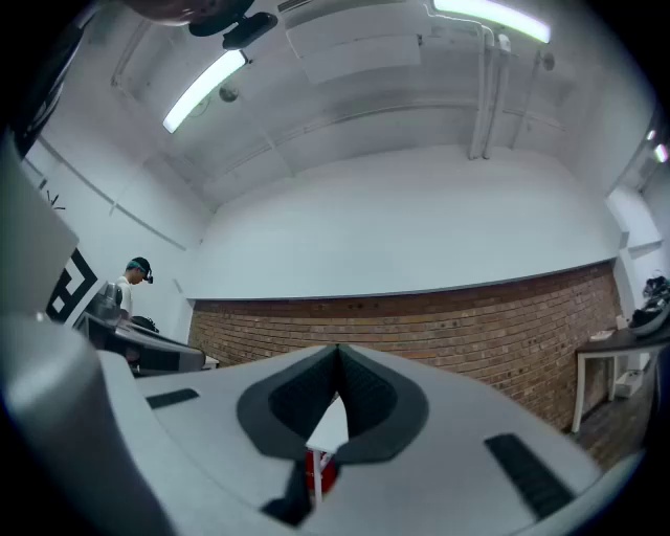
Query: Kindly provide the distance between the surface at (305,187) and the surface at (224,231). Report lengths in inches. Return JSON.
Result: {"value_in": 52.9}
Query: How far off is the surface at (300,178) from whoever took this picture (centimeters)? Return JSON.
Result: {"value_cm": 186.5}
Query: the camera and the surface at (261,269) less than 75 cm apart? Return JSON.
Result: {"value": false}
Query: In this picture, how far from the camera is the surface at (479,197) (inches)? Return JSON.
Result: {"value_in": 40.8}
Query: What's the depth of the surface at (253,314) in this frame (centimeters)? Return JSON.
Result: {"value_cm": 142.9}
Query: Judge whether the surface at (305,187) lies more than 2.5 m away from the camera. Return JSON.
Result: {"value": false}
